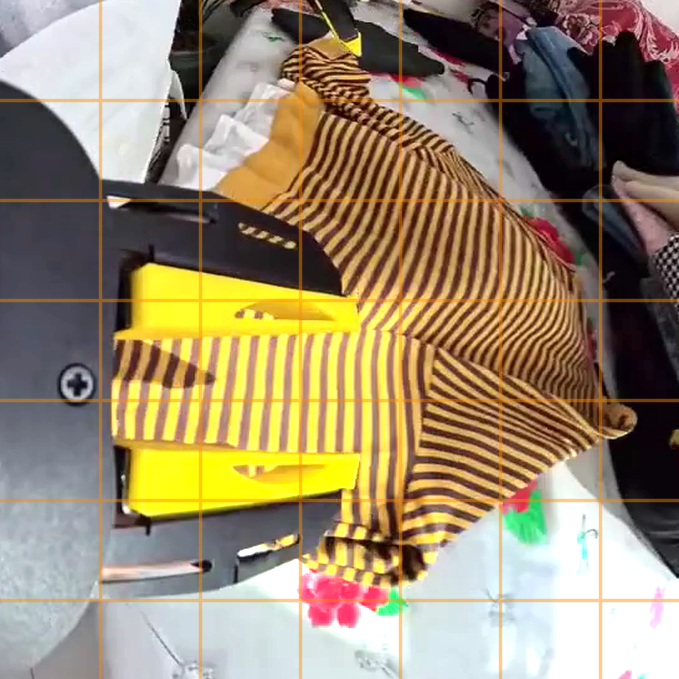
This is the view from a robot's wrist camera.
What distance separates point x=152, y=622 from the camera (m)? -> The depth is 0.177 metres.
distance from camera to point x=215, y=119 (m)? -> Somewhere near 0.395 metres.
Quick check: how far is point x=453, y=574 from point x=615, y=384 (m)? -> Roughly 0.424 metres in a straight line.
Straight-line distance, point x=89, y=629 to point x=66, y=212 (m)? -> I'd say 0.307 metres.
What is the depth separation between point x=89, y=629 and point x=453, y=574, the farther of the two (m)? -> 0.100 metres, approximately.
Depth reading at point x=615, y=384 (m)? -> Estimated at 0.456 metres.
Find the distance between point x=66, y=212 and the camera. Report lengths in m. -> It's 0.044 metres away.
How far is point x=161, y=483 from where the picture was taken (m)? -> The camera is 0.059 metres from point x=161, y=483.
